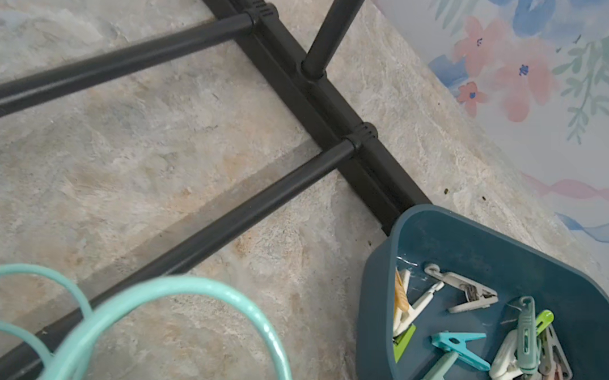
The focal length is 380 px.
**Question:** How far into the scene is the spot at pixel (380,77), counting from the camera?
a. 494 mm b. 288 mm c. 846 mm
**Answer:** a.

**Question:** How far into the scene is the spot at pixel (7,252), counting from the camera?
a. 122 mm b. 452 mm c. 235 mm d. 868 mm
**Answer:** c.

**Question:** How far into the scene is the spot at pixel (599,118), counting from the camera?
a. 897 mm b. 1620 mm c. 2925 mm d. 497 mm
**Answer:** d.

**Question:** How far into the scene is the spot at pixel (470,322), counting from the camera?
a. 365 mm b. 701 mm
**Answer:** a.

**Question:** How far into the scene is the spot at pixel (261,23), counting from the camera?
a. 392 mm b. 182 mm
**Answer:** a.

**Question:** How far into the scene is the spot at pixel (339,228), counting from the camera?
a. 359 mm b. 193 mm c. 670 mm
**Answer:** a.

